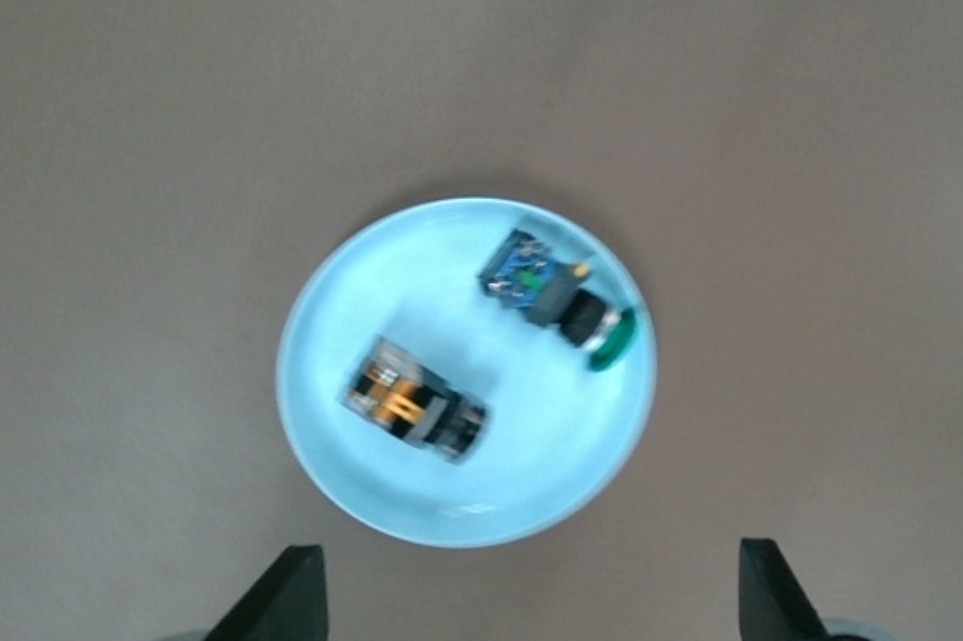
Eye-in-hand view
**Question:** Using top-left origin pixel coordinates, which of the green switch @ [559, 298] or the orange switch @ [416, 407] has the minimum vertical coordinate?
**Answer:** the green switch

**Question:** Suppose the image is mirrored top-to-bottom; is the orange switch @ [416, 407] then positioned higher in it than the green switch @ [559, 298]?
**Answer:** yes

